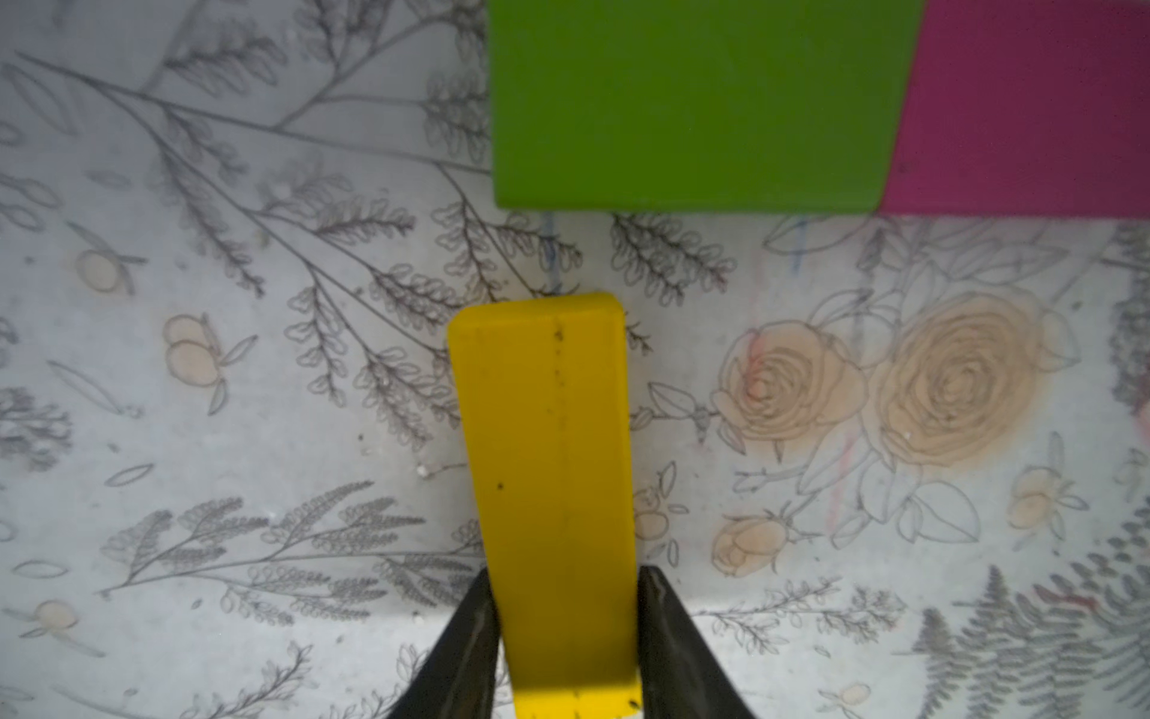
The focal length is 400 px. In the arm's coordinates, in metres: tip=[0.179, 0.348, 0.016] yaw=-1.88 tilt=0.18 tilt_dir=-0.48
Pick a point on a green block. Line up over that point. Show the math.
Green block: at (690, 100)
Going straight down, the gripper lands at: (571, 589)
Error right in the picture ≈ 0.016 m
Error up in the picture ≈ 0.092 m
Picture right, in the arm's axes = (cos(yaw), sin(yaw)) = (cos(-1.88), sin(-1.88)) = (-0.304, -0.953)
Picture up, in the arm's axes = (-sin(yaw), cos(yaw)) = (0.953, -0.304)
Move = error right × picture right + error up × picture up = 0.016 × (-0.304, -0.953) + 0.092 × (0.953, -0.304) = (0.083, -0.043) m
Target = tip + move = (0.179, 0.348) + (0.083, -0.043) = (0.262, 0.305) m
Distance to move = √(0.083² + (-0.043)²) = 0.093 m
Lined up to begin with (within 0.02 m)? 0.093 ≥ 0.02, so no
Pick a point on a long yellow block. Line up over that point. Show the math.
Long yellow block: at (547, 467)
Going straight down, the gripper lands at: (571, 589)
Error right in the picture ≈ -0.005 m
Error up in the picture ≈ 0.036 m
Picture right, in the arm's axes = (cos(yaw), sin(yaw)) = (cos(-1.88), sin(-1.88)) = (-0.304, -0.953)
Picture up, in the arm's axes = (-sin(yaw), cos(yaw)) = (0.953, -0.304)
Move = error right × picture right + error up × picture up = -0.005 × (-0.304, -0.953) + 0.036 × (0.953, -0.304) = (0.036, -0.006) m
Target = tip + move = (0.179, 0.348) + (0.036, -0.006) = (0.215, 0.342) m
Distance to move = √(0.036² + (-0.006)²) = 0.036 m
Lined up to begin with (within 0.02 m)? 0.036 ≥ 0.02, so no
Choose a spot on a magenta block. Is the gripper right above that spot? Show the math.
Magenta block: at (1026, 106)
Going straight down, the gripper lands at: (571, 589)
Error right in the picture ≈ 0.068 m
Error up in the picture ≈ 0.093 m
Picture right, in the arm's axes = (cos(yaw), sin(yaw)) = (cos(-1.88), sin(-1.88)) = (-0.304, -0.953)
Picture up, in the arm's axes = (-sin(yaw), cos(yaw)) = (0.953, -0.304)
Move = error right × picture right + error up × picture up = 0.068 × (-0.304, -0.953) + 0.093 × (0.953, -0.304) = (0.068, -0.093) m
Target = tip + move = (0.179, 0.348) + (0.068, -0.093) = (0.247, 0.255) m
Distance to move = √(0.068² + (-0.093)²) = 0.115 m
Lined up (within 0.02 m)? 0.115 ≥ 0.02, so no
